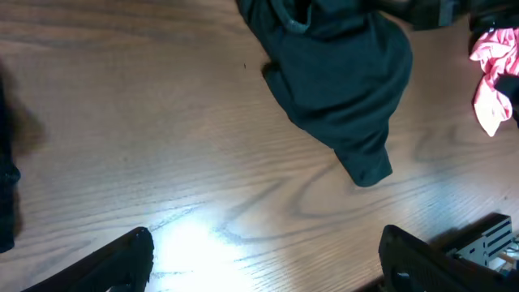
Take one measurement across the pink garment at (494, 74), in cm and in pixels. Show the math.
Real size: about 18.9 cm
Edge pixels: (494, 30), (494, 133)
Apparent size = 133 - 30 = 103 px
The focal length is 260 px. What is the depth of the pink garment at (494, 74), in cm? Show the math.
Depth = focal length * real size / apparent size = 260 * 18.9 / 103 = 47.7 cm
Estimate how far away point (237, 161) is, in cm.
31.0
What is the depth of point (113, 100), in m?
0.257
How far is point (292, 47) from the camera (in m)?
0.304
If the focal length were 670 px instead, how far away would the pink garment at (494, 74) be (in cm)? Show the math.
Depth = focal length * real size / apparent size = 670 * 18.9 / 103 = 122.9 cm
